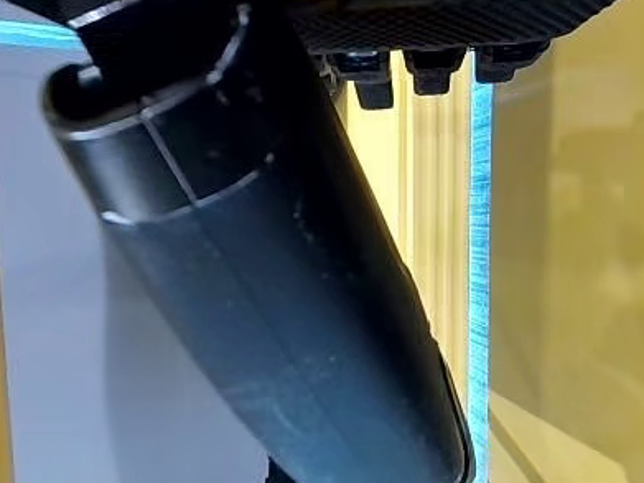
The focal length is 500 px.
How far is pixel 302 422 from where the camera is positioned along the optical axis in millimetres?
77

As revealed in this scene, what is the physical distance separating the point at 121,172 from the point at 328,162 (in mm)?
25

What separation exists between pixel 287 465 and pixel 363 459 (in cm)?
1.3

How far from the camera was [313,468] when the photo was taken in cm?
8.3

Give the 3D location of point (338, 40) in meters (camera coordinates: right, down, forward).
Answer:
(0.003, -0.032, 0.078)

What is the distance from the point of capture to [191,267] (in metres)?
0.065

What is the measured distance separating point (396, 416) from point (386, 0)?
6.2cm

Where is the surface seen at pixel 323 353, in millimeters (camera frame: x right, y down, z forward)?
(0, 16, 72)

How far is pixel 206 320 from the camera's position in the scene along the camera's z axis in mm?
69

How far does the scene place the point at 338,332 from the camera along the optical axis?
7.1cm

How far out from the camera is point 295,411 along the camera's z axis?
7.6 cm

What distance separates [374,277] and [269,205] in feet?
0.069

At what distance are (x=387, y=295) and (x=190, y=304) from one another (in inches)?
1.12

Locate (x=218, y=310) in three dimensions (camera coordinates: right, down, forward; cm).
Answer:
(-1.4, 0.9, 6.8)

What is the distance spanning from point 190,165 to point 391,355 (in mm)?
41

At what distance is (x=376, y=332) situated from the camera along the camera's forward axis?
75 mm

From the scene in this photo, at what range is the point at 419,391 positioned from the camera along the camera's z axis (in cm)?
8.3

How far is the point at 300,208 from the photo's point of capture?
64 mm
